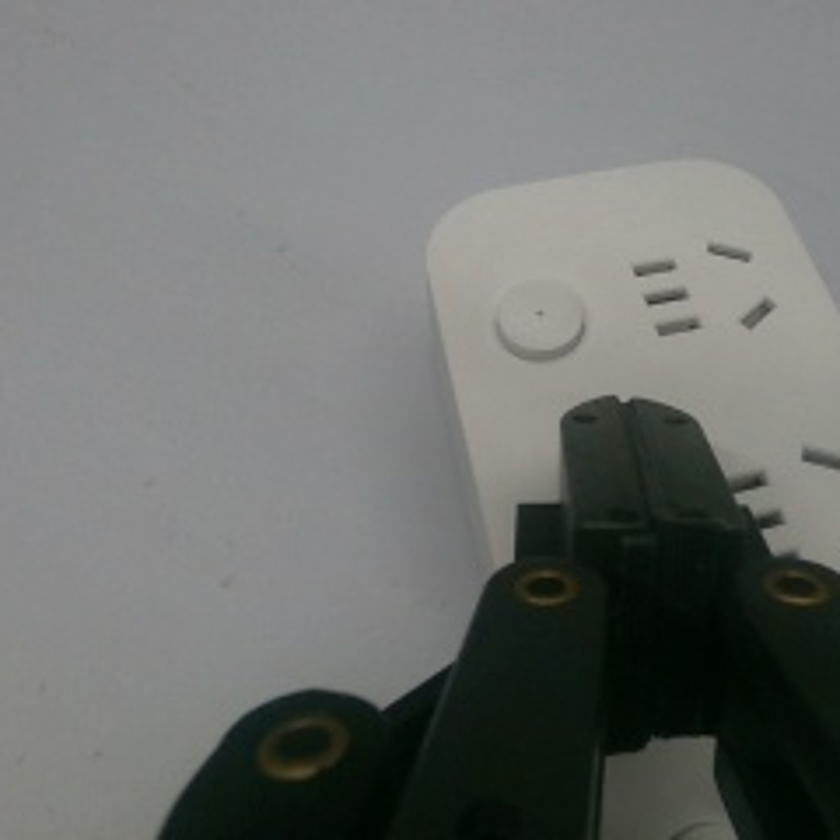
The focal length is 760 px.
Query: For my lab report, what is the width of the round button? Use inches. Leave out the unit.
Result: 0.6
Query: Estimate depth: the round button. Use inches. Leave out the unit.
Result: 4.9
Query: What distance is the strip from the camera at? Use inches. Leave out the unit.
Result: 5.2
